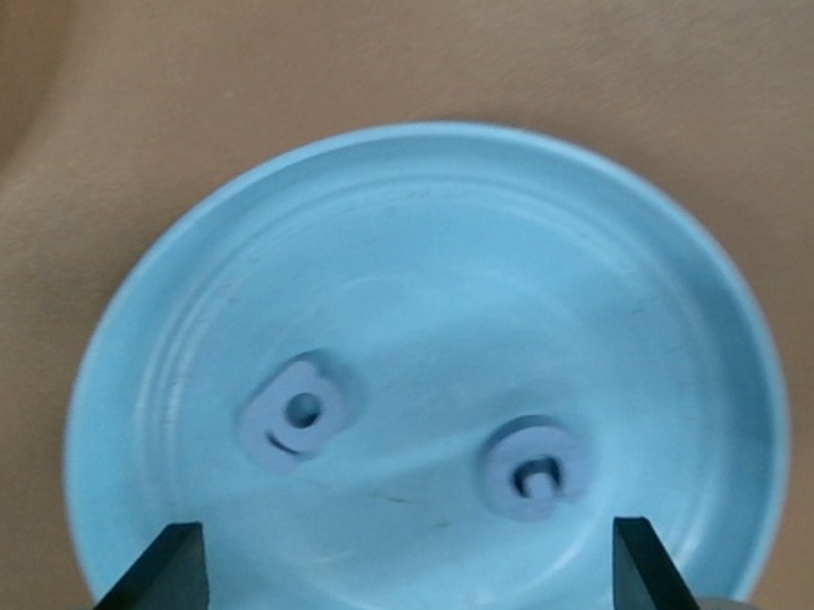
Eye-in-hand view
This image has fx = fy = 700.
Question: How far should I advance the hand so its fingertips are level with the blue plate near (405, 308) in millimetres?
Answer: Roughly 42 millimetres.

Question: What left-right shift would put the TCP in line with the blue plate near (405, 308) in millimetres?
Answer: 3 millimetres to the left.

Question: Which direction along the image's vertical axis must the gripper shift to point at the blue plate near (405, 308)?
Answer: Up.

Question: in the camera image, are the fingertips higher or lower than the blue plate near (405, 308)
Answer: Lower.

